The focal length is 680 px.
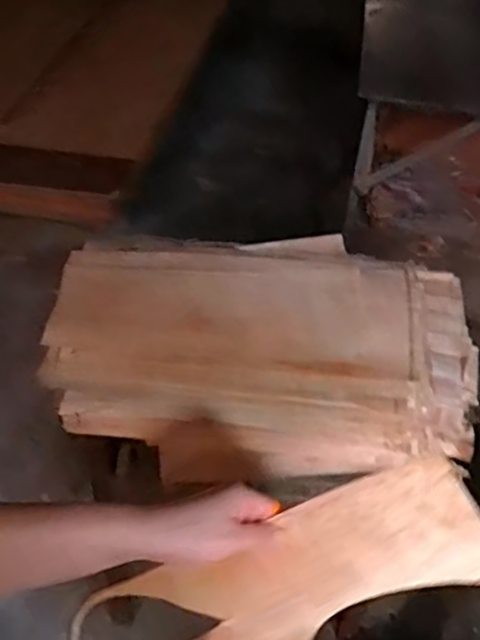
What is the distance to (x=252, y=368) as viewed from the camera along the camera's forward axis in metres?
1.030

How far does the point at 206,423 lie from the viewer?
1.001 metres

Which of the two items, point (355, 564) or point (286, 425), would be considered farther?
point (286, 425)

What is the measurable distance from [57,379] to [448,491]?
67.1 centimetres

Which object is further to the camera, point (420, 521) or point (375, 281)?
point (375, 281)

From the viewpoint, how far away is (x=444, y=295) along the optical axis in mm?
1230

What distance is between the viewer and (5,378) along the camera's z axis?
2.142 metres

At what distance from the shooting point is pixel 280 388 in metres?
1.019

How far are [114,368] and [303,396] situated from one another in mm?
290

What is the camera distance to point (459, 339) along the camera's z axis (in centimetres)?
113.9

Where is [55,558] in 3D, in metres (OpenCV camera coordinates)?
(-0.131, 0.170, 0.477)

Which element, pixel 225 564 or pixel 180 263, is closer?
pixel 225 564

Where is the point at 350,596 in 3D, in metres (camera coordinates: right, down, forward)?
(0.094, 0.235, 0.558)

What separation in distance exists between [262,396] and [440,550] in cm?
50.1

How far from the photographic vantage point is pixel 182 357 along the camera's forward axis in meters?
1.038

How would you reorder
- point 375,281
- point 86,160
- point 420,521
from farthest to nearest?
point 86,160
point 375,281
point 420,521

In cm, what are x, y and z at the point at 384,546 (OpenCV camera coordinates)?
(11.7, 18.3, 53.3)

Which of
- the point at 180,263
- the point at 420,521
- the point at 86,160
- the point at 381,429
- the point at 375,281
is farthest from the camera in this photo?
the point at 86,160

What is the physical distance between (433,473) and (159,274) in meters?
0.777

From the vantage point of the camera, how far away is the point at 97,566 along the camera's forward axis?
49.4 cm

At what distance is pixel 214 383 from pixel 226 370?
0.092 feet

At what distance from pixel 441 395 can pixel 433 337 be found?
0.453 ft

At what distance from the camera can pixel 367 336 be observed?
1054 mm
